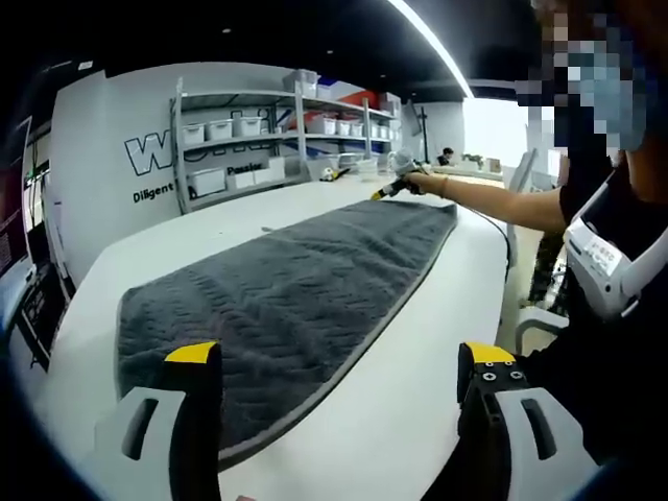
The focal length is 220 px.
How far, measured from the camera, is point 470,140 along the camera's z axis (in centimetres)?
452.8

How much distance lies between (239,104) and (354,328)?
10.138ft

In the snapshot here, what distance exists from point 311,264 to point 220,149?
2.79 metres

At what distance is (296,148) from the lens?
3.14m

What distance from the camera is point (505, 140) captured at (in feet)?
12.51

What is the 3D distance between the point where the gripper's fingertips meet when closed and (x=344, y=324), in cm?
8.2

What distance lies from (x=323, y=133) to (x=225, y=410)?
3300mm

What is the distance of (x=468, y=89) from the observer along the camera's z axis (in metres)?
3.22

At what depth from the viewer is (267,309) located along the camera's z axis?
0.741ft

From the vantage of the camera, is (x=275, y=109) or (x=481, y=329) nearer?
(x=481, y=329)

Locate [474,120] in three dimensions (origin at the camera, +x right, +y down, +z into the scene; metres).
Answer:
(3.534, -3.378, 4.214)

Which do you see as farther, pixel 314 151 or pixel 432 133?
pixel 432 133

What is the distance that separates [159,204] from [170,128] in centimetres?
89.5

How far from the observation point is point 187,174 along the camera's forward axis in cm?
188.8

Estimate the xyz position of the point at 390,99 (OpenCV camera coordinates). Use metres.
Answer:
(1.261, -3.631, 4.329)

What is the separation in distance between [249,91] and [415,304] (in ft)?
8.66

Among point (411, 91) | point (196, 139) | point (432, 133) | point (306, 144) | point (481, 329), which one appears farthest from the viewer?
point (432, 133)

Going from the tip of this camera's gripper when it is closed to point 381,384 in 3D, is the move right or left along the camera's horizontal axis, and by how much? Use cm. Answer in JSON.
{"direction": "right", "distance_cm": 3.5}

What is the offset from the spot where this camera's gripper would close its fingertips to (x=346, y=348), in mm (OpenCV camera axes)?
(9, 33, 52)

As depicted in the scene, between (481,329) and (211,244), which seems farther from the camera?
(211,244)

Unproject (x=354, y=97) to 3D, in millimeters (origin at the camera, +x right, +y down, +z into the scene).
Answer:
(342, -3305, 3956)

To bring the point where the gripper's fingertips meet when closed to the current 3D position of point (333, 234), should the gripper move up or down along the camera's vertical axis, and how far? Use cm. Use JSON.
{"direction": "up", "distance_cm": 8.2}

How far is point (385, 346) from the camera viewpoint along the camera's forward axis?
17.9 cm

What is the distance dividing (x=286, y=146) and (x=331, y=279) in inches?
127.33

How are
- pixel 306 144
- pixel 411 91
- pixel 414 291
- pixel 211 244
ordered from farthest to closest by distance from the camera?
1. pixel 411 91
2. pixel 306 144
3. pixel 211 244
4. pixel 414 291

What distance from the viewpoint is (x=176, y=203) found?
6.659ft

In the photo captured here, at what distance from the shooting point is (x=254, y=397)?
0.13 m
